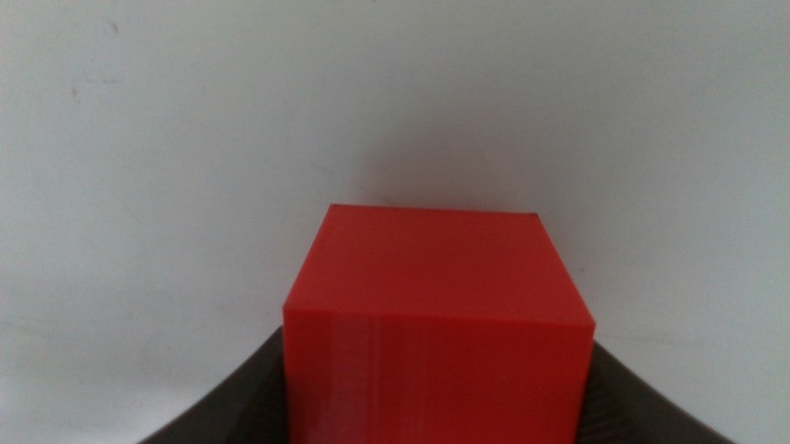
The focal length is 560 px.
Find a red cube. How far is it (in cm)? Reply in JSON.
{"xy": [435, 323], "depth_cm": 9.3}
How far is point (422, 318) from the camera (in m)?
0.093
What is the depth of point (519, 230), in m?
0.138
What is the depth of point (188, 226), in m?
0.158
